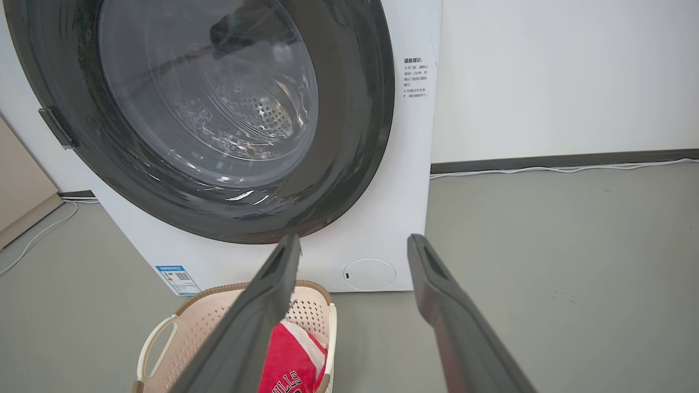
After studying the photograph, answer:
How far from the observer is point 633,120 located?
76.5 centimetres

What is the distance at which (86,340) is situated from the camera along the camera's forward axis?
0.619 meters

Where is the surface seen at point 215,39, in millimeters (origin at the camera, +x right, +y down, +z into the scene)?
(-172, -205, 342)

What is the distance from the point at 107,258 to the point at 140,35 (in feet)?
2.619

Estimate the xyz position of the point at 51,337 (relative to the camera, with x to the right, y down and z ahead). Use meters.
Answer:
(-0.752, 0.356, 0.636)

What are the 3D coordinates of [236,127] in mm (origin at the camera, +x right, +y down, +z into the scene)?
(-174, -107, 417)

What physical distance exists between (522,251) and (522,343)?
0.225m

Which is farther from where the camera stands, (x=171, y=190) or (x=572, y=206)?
(x=572, y=206)

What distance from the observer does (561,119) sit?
2.546ft

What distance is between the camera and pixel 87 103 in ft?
1.201

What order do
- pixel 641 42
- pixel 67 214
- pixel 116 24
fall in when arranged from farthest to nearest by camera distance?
pixel 67 214, pixel 641 42, pixel 116 24

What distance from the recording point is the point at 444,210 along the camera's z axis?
0.768 m

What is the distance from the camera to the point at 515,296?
556mm

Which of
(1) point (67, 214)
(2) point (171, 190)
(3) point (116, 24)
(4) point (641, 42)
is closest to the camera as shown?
(3) point (116, 24)

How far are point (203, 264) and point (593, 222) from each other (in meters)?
0.946

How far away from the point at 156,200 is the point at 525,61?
89.7cm

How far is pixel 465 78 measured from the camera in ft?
2.375

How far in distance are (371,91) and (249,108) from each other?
19.5 centimetres

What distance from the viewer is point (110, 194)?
0.477 metres

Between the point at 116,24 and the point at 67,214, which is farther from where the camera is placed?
the point at 67,214

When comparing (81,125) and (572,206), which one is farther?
(572,206)

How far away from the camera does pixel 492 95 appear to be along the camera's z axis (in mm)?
749

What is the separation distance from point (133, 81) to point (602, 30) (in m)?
1.003
